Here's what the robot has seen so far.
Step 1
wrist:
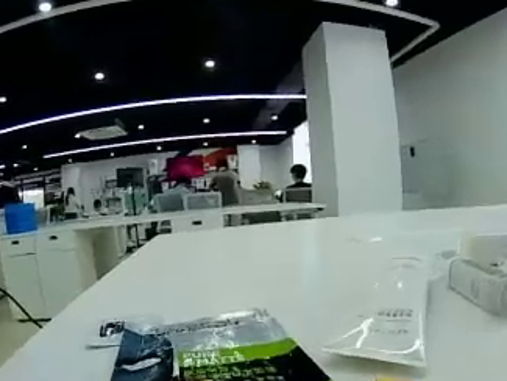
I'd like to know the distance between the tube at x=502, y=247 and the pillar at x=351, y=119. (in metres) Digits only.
2.60
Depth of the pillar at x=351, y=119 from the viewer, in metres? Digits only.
2.75
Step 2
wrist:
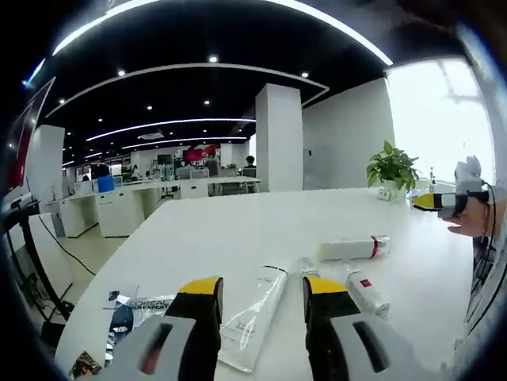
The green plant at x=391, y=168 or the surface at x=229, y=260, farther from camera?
green plant at x=391, y=168
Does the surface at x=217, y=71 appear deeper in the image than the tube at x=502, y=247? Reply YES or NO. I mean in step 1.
YES.
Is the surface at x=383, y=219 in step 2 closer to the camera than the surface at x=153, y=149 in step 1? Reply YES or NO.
YES.
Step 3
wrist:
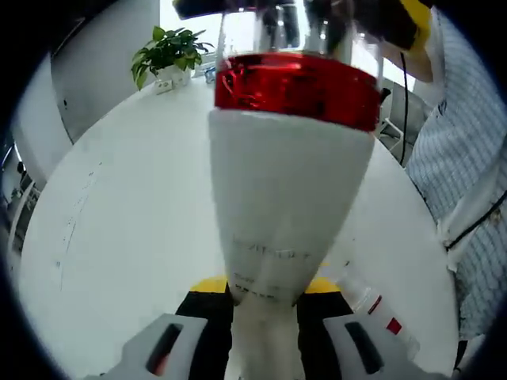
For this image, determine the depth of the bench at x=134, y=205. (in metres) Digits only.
0.16
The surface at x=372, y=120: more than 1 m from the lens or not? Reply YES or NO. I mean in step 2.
YES.
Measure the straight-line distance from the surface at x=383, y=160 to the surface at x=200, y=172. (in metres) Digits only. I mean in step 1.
2.80
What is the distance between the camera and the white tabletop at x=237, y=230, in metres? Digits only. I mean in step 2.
0.48
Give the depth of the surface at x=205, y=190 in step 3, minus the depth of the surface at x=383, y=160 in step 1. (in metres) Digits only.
-2.60
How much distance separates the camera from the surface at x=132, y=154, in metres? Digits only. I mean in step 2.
4.42
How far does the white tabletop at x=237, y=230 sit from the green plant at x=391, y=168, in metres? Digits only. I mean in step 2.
0.94
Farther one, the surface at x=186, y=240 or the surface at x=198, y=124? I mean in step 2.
surface at x=198, y=124
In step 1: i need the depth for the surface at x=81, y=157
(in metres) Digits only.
5.16
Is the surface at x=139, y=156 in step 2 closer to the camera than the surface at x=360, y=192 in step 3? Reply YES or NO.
NO.
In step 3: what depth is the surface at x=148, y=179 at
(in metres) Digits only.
0.19
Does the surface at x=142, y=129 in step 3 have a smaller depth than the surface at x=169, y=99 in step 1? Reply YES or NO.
YES.
